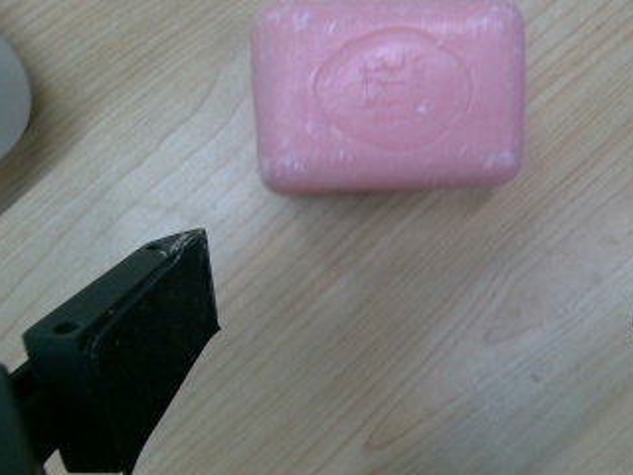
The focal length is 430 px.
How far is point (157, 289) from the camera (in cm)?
7.1
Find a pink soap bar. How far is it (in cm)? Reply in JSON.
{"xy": [390, 78], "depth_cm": 11.4}
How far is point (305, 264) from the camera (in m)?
0.15
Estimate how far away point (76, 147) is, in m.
0.14
